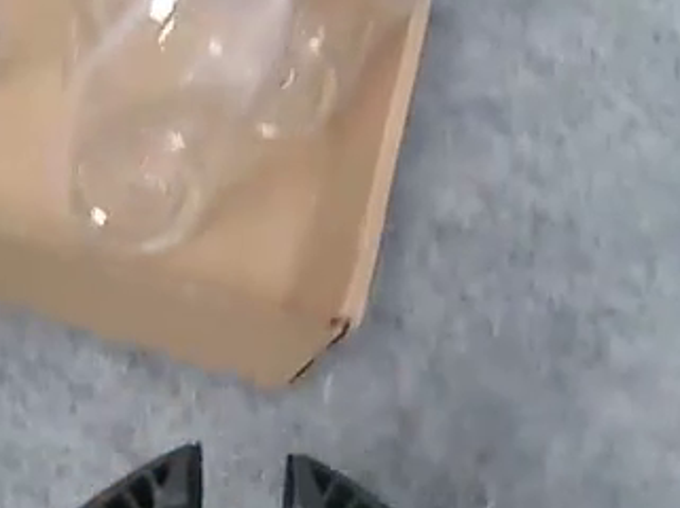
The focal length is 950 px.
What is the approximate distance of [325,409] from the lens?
251 mm

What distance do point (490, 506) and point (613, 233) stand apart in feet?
0.318

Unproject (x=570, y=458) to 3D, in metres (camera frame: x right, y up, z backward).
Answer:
(0.064, -0.057, -0.265)

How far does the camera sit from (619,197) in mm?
304

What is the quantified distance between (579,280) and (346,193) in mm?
87

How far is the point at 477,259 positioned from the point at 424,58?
68 mm

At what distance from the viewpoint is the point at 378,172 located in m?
0.220

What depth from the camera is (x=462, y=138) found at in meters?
0.296

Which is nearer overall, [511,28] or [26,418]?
[26,418]

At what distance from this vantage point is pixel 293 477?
129 millimetres

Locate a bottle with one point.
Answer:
[149,106]

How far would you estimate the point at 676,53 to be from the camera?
33.3cm

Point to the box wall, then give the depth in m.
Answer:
[45, 265], 0.207 m

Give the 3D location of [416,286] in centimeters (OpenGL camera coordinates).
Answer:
(2.2, -0.9, -27.2)

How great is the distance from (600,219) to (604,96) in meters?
0.045

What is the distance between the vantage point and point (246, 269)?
0.258m

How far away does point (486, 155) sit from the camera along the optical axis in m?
0.295
